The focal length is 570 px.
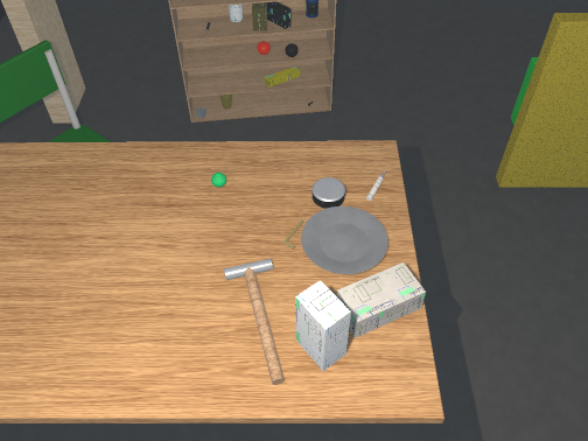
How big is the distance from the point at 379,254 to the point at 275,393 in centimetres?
40.5

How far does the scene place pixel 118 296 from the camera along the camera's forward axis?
4.214ft

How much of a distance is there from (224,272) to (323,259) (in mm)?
232

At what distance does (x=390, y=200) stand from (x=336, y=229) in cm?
17.5

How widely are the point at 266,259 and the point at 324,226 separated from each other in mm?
180

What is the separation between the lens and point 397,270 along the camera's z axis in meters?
1.24

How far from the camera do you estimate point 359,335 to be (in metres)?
1.21

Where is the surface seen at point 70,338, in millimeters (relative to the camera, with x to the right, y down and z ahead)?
(-476, 252, 1218)

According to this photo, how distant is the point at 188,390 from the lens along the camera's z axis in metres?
1.14

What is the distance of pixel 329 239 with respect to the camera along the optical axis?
137.8 cm

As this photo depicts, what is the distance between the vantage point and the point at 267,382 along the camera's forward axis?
115.0 centimetres

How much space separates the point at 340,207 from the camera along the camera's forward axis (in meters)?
1.43

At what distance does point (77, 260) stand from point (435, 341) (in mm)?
1391

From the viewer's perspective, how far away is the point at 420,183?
2.72 meters

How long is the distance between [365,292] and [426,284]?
121.6 centimetres

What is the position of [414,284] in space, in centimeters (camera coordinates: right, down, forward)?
(25.8, 13.6, 121.7)

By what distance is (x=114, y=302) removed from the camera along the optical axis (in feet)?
4.18

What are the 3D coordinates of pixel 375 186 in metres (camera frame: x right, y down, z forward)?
(0.212, -0.090, 1.477)
